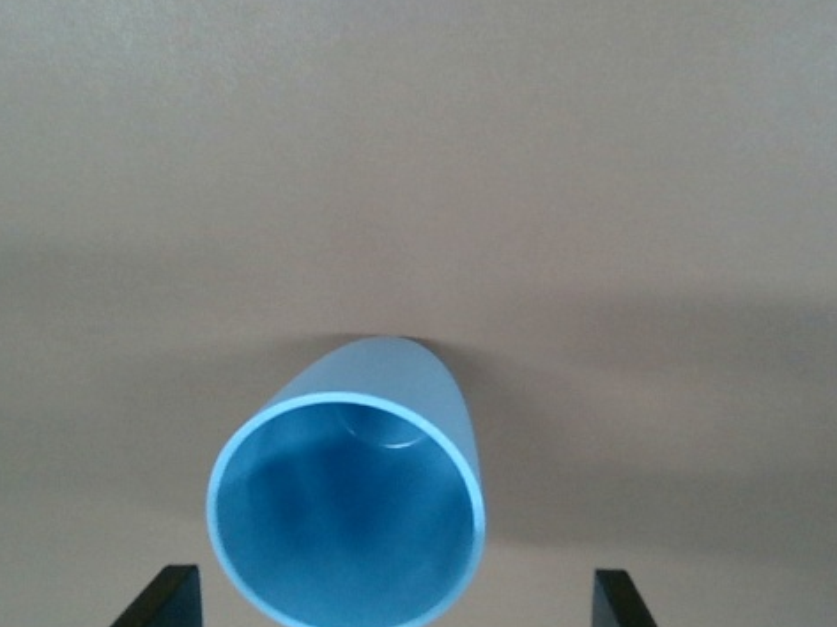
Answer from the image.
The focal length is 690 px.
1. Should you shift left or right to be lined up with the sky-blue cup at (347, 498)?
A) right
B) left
B)
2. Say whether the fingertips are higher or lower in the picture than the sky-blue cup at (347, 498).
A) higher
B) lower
B)
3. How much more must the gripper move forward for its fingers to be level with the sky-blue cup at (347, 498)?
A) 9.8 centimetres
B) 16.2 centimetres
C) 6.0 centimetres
A)
